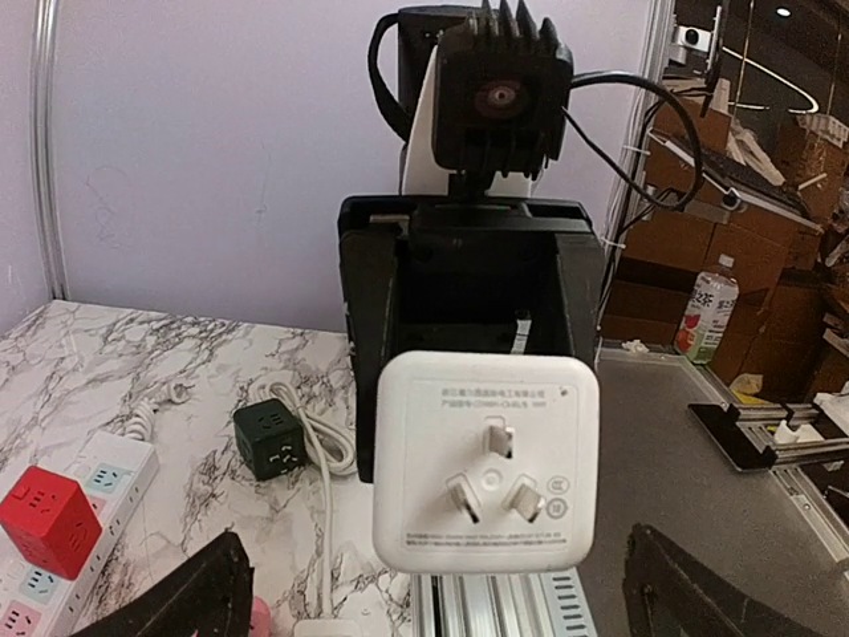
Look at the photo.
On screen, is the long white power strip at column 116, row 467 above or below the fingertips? above
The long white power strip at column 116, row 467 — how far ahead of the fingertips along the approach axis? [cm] about 19.1 cm
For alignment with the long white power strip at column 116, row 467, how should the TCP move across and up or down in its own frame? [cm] left: 30.5 cm, down: 17.7 cm
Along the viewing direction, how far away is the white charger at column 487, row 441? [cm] about 10.5 cm
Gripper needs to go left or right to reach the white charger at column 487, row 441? right
